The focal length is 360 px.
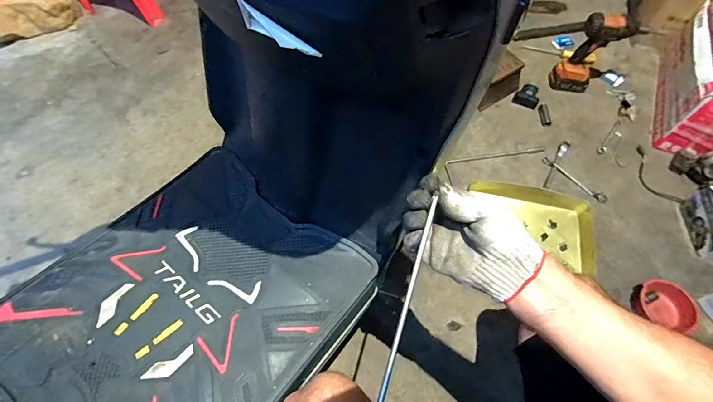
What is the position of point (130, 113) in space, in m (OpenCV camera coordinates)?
(-0.735, -0.285, 1.167)

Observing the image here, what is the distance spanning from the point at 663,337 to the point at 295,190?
1.449 ft

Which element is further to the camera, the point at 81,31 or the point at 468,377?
the point at 81,31

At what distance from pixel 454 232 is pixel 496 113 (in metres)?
0.950

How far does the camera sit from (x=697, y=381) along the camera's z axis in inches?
11.64

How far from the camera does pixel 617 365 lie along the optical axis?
1.041 feet

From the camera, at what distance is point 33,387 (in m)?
0.424

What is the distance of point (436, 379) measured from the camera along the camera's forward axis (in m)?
0.774

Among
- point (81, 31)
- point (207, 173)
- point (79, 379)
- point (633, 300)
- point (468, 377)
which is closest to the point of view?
point (79, 379)

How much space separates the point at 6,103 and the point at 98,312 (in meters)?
1.210

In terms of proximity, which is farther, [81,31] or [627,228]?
[81,31]

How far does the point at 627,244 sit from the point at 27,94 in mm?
1932

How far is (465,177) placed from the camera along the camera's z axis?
1.025m

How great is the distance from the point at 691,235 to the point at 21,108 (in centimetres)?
205.9

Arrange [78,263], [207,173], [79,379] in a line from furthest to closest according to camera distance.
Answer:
[207,173]
[78,263]
[79,379]

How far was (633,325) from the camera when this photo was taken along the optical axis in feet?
1.043

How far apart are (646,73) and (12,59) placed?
2.337 m

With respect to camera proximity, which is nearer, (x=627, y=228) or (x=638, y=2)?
(x=627, y=228)

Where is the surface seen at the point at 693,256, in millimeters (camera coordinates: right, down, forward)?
(878, 145, 936)

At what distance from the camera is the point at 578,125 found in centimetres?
117.0

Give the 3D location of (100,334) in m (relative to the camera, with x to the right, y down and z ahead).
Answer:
(-0.333, 0.173, 0.467)

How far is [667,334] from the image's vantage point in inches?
12.47

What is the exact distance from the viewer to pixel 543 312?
1.103 ft
